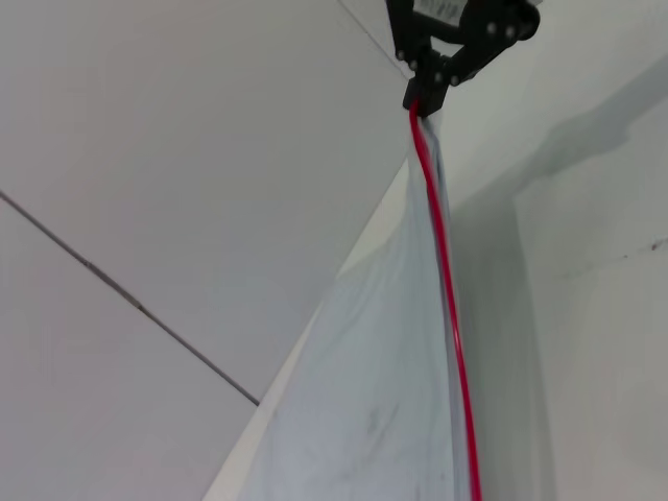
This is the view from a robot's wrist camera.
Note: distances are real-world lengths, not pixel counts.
Measure the straight-line distance from the point at (590, 225) to the point at (650, 208).
Answer:
about 0.033 m
How far would I have to move to get from the point at (79, 482) to the point at (321, 63) in a straight line?
Answer:
about 0.434 m
Farther one, the point at (22, 94) or the point at (650, 208)?
Answer:
the point at (22, 94)
Depth difference? the point at (187, 138) vs. the point at (550, 223).
Answer:
about 0.185 m
The point at (79, 482) is how far from the camera?
Answer:
about 0.428 m
